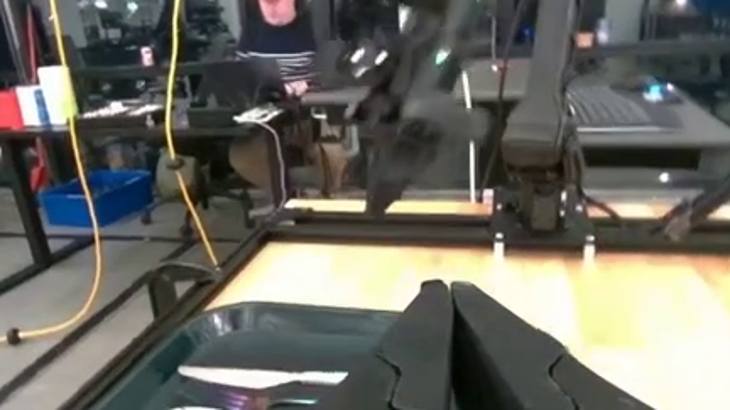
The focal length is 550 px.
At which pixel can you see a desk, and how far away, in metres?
[141, 115], 2.122 metres

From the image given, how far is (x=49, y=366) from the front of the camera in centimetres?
203.7

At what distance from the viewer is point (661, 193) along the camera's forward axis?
2.690 feet

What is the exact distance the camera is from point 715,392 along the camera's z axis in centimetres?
41.5

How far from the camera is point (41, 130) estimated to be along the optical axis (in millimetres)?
2246

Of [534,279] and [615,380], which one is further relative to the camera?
[534,279]

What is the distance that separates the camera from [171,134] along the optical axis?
2090 millimetres

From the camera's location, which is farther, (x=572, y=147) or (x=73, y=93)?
(x=73, y=93)

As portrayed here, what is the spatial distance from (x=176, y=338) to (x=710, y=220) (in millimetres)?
654

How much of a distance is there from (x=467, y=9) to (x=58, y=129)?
2242mm

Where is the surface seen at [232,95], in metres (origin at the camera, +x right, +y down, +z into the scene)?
(-0.559, -0.463, 2.332)

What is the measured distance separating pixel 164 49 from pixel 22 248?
1.482m

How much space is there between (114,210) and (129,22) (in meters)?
1.213

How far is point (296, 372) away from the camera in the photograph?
470 millimetres

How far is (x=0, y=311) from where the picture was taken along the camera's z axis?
249.0cm

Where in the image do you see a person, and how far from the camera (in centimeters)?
[277,24], 270.1 centimeters

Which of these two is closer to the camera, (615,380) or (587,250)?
(615,380)

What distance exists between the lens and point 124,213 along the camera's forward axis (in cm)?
334.3

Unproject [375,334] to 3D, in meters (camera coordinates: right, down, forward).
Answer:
(0.011, 0.122, 0.512)
